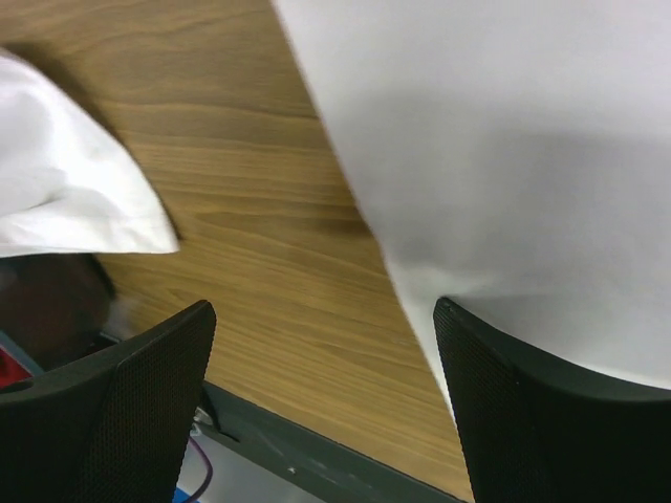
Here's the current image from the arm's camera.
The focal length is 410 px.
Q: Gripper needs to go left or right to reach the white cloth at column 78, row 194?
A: Left.
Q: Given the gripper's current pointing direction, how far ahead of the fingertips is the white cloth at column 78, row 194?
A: Estimated 0.088 metres.
